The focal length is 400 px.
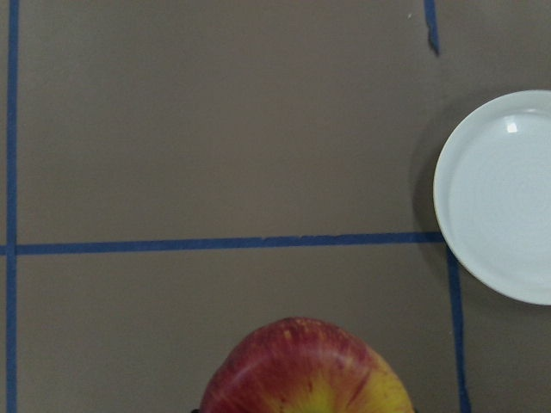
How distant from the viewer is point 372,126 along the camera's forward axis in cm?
36.9

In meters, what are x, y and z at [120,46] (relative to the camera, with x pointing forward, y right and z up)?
(0.386, -0.149, 0.157)

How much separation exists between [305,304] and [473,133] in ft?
0.699

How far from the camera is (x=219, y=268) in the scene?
1.201 feet

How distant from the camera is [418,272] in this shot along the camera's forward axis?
1.178ft

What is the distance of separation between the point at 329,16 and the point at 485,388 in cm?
36.6

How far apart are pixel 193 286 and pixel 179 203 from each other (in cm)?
7.8

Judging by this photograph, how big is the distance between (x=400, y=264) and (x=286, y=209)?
11.4 centimetres

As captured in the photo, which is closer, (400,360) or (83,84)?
(400,360)

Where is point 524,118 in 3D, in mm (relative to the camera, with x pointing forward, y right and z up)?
(356, 222, 81)

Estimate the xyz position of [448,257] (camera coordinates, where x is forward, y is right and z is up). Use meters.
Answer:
(0.359, 0.154, -0.044)

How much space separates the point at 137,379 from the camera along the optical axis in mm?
361

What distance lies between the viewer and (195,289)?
14.38 inches

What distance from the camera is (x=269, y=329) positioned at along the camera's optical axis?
164 mm

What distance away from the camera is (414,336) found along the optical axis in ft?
1.165

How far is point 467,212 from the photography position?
354mm

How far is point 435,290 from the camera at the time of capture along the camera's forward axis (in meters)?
0.358

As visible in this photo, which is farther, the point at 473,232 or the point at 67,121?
the point at 67,121

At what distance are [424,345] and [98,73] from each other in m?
0.394

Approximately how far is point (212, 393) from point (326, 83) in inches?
11.72
